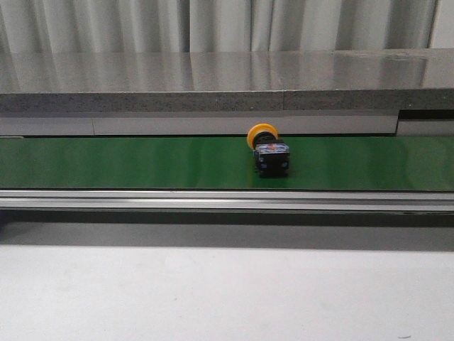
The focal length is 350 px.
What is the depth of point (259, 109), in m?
0.67
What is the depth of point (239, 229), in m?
0.41
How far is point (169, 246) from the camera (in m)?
0.38
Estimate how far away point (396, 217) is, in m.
0.42
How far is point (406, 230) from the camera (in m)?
0.40
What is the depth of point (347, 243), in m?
0.38
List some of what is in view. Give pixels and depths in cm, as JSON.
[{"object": "white curtain", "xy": [26, 25], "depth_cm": 125.4}, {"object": "grey stone countertop slab", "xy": [31, 82], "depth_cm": 130.0}, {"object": "grey cabinet front panel", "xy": [314, 125], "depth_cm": 68.0}, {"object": "aluminium conveyor frame rail", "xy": [10, 199], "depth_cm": 37.6}]
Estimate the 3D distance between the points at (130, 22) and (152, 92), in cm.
77.3
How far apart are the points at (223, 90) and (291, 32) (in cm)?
70.9
